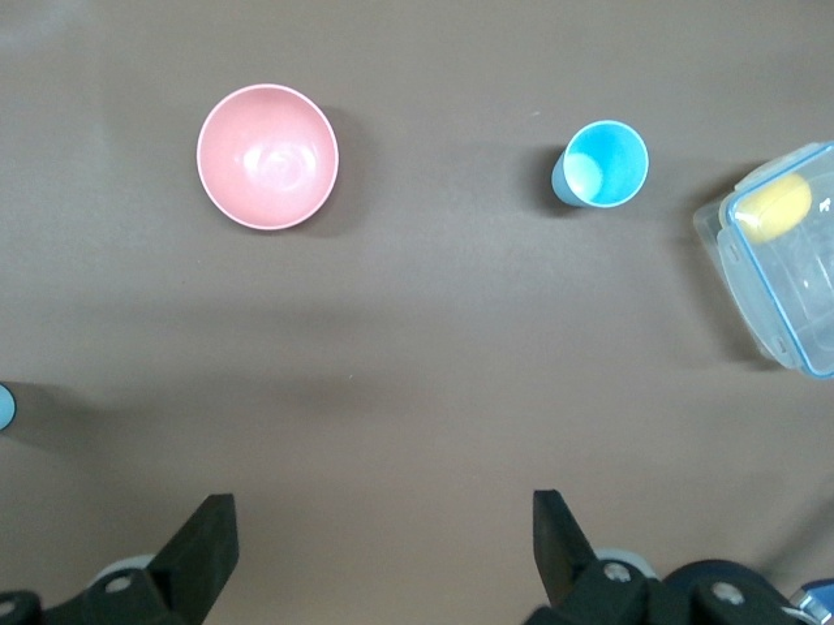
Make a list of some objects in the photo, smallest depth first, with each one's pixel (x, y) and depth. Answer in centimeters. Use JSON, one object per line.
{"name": "yellow lemon", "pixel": [770, 212], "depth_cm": 46.4}
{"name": "clear plastic container", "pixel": [770, 241], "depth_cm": 47.3}
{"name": "blue cup", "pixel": [606, 163], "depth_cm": 51.0}
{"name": "pink bowl", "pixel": [267, 156], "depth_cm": 51.4}
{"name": "blue cup", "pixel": [7, 400], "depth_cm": 53.7}

